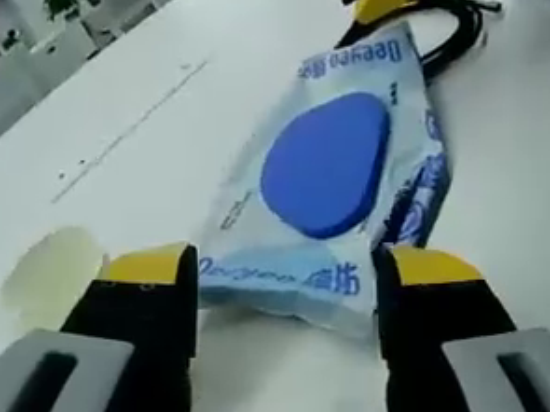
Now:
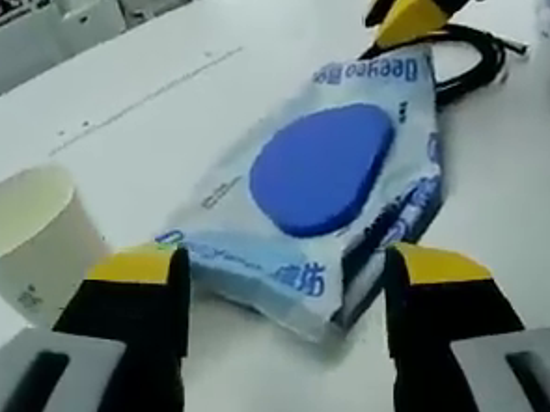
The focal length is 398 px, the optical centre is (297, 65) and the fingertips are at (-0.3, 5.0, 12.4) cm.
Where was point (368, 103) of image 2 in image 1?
[358, 91]
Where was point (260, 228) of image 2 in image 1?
[284, 238]
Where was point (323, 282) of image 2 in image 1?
[358, 280]
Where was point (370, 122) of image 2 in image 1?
[364, 110]
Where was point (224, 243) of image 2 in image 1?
[253, 261]
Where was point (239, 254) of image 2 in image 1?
[270, 269]
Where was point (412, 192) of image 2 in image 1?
[421, 174]
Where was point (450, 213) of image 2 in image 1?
[459, 189]
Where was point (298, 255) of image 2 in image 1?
[328, 258]
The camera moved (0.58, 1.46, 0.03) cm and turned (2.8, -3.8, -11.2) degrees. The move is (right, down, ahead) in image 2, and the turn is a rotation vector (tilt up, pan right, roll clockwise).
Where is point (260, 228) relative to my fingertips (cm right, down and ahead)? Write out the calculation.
Match in image 1: (284, 238)
Lens distortion: large, but it has little effect on this depth
Without the rotation = (284, 238) rotated by (-2.8, 3.8, 11.2) degrees = (274, 258)
Disparity in y = 258 - 228 = 30 px
Pixels from centre = 258 - 65 = 193 px
Depth = (focal length × move down - pixels from centre × move ahead) / disparity = (398 × 1.46 - 193 × 0.03) / 30 = (581.08 - 5.79) / 30 = 575.29 / 30 = 19.2 cm
Right of the camera ≈ -1.9 cm
Down from the camera ≈ 8.4 cm
From the fingertips = (right, down, depth) - fingertips = (-1.9, 8.4, 19.2) - (-0.3, 5.0, 12.4) = (-1.6, 3.4, 6.8) cm
Would closing now pinch that exact spot? no
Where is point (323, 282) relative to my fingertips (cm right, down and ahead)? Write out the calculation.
Match in image 1: (358, 280)
Lens distortion: too large to triangulate
Depth ≈ 14.0 cm
Right of the camera ≈ 1.0 cm
Down from the camera ≈ 8.5 cm
From the fingertips = (right, down, depth) - fingertips = (1.0, 8.5, 14.0) - (-0.3, 5.0, 12.4) = (1.3, 3.5, 1.6) cm
Would closing now pinch that exact spot? no
